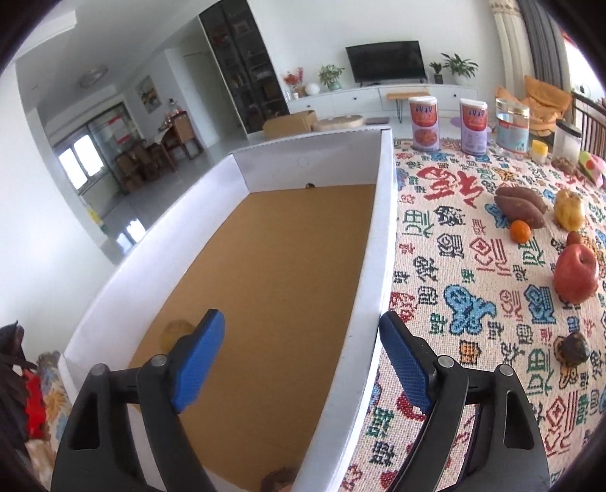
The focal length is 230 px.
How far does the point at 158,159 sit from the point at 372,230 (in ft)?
14.661

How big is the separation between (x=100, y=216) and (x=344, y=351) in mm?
4999

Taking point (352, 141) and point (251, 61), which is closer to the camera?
point (352, 141)

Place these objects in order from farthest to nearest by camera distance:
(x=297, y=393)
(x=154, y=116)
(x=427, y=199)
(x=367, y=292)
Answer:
(x=154, y=116)
(x=427, y=199)
(x=297, y=393)
(x=367, y=292)

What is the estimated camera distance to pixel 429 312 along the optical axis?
19.6 cm

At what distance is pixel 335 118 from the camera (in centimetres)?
249.6

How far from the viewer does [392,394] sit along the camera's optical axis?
155mm

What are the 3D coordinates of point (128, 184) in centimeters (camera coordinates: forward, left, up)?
(370.6, 351.0, 134.3)

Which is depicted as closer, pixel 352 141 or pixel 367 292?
pixel 367 292

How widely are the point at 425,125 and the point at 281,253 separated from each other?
1.277ft

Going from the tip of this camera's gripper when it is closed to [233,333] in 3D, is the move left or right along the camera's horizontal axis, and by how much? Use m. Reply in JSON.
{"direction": "left", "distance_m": 0.074}

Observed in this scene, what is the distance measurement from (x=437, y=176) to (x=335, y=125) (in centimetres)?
230.6

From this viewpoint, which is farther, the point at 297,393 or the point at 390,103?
the point at 390,103

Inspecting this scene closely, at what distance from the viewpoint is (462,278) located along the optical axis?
0.675 feet

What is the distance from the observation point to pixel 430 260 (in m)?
0.238

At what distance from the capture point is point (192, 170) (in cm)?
294.2

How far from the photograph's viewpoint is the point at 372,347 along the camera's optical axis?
0.100 meters

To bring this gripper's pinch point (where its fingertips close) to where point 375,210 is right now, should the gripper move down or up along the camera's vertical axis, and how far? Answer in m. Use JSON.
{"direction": "up", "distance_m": 0.065}

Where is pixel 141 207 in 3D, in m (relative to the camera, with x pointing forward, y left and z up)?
(2.584, 2.117, 0.570)

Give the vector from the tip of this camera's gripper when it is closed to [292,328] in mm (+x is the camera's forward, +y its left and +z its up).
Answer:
(95, 7, -44)

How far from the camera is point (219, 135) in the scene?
388.0cm

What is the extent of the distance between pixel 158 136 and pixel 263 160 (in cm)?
395.1

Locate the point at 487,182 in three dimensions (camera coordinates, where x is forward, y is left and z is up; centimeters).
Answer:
(29.6, -32.5, 11.7)

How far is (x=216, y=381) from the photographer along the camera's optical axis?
201 mm

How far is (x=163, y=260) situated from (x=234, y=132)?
166.78 inches

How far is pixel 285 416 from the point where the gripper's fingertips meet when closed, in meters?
0.111

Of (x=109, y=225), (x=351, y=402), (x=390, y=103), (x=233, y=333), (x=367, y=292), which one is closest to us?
(x=351, y=402)
